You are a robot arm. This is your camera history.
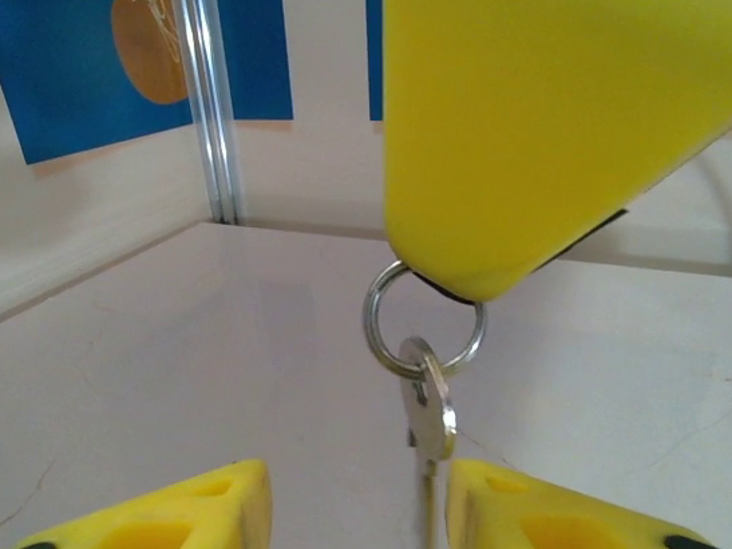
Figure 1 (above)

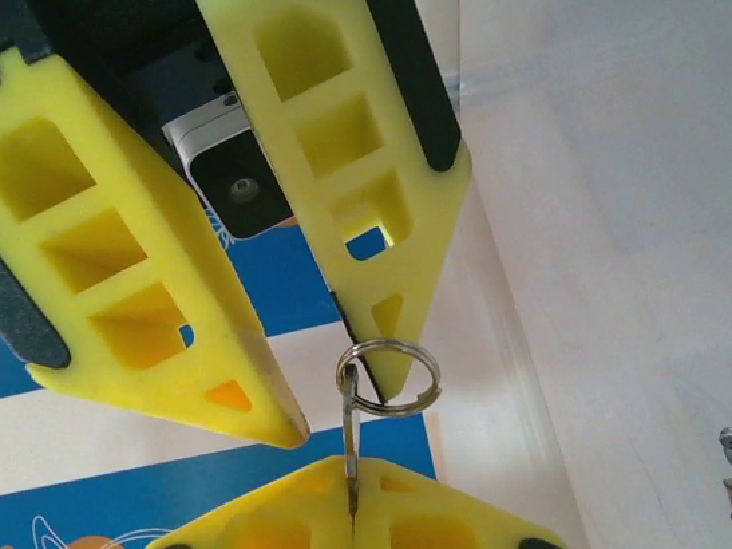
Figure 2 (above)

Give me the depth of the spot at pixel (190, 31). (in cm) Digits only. 10.0
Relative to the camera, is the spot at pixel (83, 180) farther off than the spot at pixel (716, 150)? Nope.
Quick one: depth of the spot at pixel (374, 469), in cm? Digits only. 8.4
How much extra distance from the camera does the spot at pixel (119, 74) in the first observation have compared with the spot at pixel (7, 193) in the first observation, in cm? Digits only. 10.6
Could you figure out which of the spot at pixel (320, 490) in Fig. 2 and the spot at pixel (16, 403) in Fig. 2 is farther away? spot at pixel (16, 403) in Fig. 2
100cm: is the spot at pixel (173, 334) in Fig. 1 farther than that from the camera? Nope.
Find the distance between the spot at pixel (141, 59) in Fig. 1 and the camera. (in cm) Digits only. 63.1
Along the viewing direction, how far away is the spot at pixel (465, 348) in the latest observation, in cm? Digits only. 59.8
